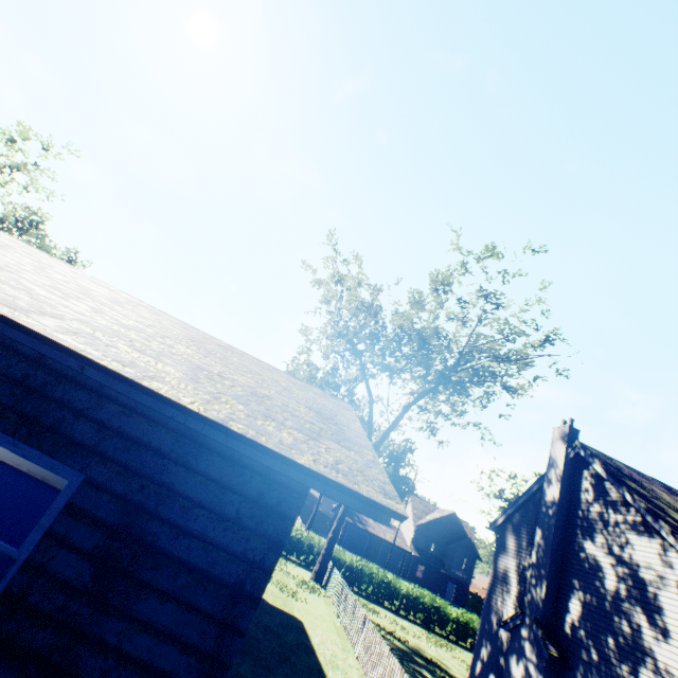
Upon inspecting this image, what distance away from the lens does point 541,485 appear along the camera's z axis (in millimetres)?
16828

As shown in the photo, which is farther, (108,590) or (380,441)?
(380,441)

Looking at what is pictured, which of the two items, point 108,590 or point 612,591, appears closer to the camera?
point 108,590

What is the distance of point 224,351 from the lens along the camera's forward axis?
7.23 metres

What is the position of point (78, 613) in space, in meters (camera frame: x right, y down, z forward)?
(-2.29, 2.42, 2.98)

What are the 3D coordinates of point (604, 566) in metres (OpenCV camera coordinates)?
(9.68, 8.28, 12.36)

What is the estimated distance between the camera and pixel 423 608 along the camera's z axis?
957 inches

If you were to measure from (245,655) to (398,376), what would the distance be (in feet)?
70.3

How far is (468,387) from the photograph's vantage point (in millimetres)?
23141

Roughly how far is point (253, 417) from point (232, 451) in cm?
86

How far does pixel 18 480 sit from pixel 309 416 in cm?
1160

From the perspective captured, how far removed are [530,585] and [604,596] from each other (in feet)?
9.71

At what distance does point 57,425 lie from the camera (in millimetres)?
3480

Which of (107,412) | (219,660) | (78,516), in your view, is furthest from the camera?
(107,412)

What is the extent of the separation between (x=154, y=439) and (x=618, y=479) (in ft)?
53.3

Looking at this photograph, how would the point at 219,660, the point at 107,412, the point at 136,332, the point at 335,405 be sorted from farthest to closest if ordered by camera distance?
the point at 335,405
the point at 136,332
the point at 107,412
the point at 219,660

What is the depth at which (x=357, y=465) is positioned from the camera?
323 centimetres

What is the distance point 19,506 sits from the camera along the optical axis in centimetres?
870

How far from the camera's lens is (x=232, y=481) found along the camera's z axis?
357 cm

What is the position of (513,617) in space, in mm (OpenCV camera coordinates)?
(7213, 11510, 14031)

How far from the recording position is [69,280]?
6285 millimetres

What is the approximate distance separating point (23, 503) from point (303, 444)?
10603mm

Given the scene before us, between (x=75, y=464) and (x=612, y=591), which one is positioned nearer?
(x=75, y=464)
